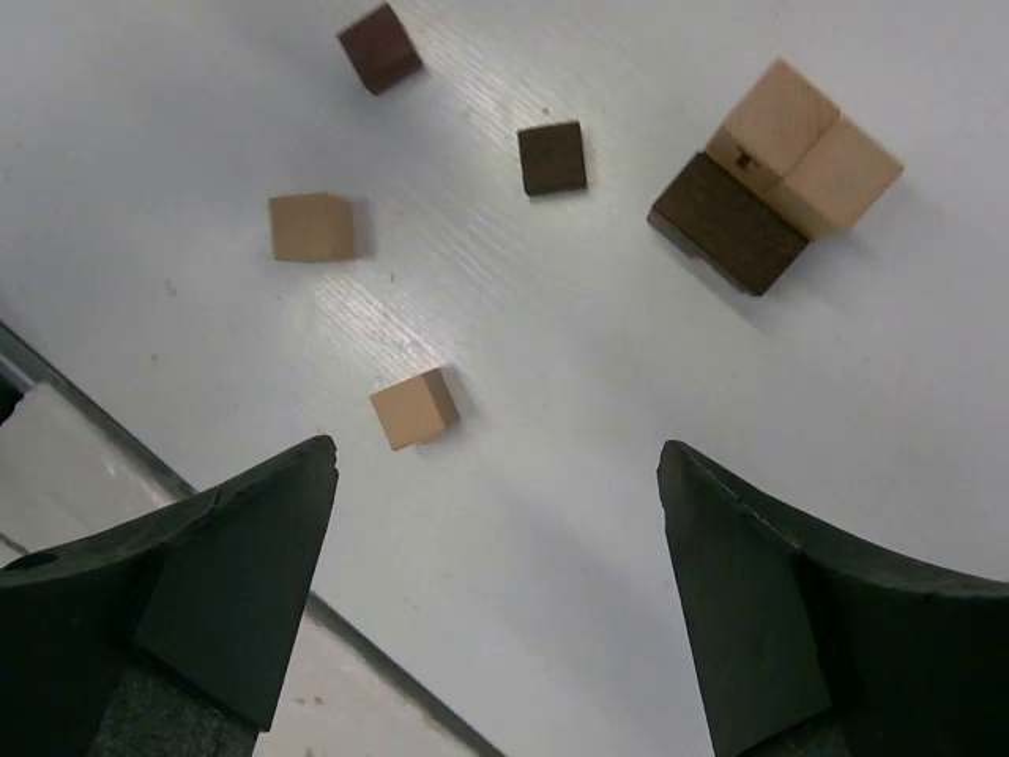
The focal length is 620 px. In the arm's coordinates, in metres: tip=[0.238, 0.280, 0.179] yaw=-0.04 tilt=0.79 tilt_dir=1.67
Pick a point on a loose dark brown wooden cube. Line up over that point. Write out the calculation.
Loose dark brown wooden cube: at (552, 158)
Spot straight below the gripper: (558, 378)
Gap right in the picture ~ -0.001 m
Gap up in the picture ~ 0.105 m
Picture right, in the arm's axes = (cos(yaw), sin(yaw)) = (cos(-0.04), sin(-0.04)) = (0.999, -0.040)
Picture up, in the arm's axes = (-sin(yaw), cos(yaw)) = (0.040, 0.999)
Move = gap right * picture right + gap up * picture up = -0.001 * (0.999, -0.040) + 0.105 * (0.040, 0.999) = (0.003, 0.105) m
New position = tip + move = (0.238, 0.280) + (0.003, 0.105) = (0.241, 0.385) m
Length of the move = sqrt(0.003**2 + 0.105**2) = 0.105 m
Lined up before the move (within 0.02 m)? 0.105 >= 0.02, so no
